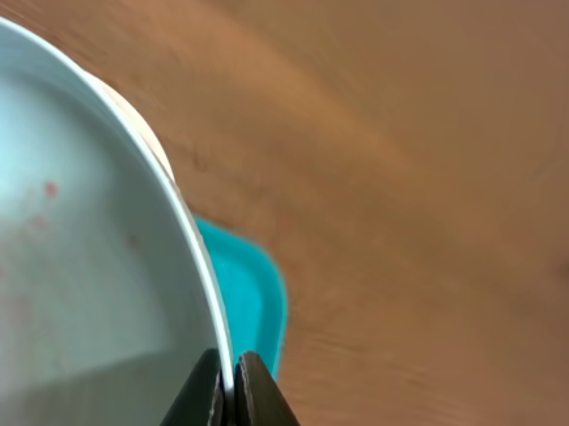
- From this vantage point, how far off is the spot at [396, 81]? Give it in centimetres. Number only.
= 47.0
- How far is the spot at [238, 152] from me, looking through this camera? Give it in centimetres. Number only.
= 35.2
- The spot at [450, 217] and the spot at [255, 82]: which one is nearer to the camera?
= spot at [255, 82]
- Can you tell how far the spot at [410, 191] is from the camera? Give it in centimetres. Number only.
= 46.9
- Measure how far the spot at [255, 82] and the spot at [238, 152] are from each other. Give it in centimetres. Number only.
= 7.3
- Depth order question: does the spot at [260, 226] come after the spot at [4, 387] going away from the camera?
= yes
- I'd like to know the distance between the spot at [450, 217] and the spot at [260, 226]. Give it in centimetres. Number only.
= 25.3
